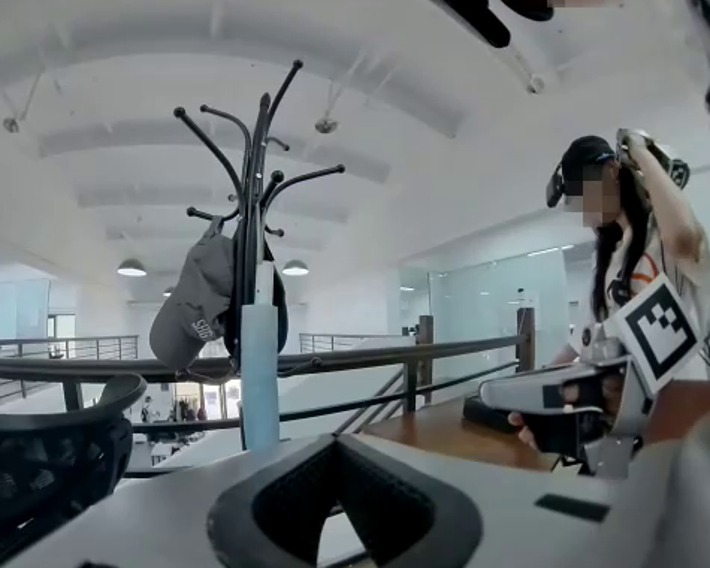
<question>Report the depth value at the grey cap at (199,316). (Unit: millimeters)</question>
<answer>322</answer>
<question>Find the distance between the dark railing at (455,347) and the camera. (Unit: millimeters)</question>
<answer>1232</answer>
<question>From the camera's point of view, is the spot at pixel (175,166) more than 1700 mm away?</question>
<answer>Yes.</answer>
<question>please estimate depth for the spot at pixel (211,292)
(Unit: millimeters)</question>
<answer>346</answer>
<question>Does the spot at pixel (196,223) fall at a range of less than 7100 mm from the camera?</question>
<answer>Yes.</answer>
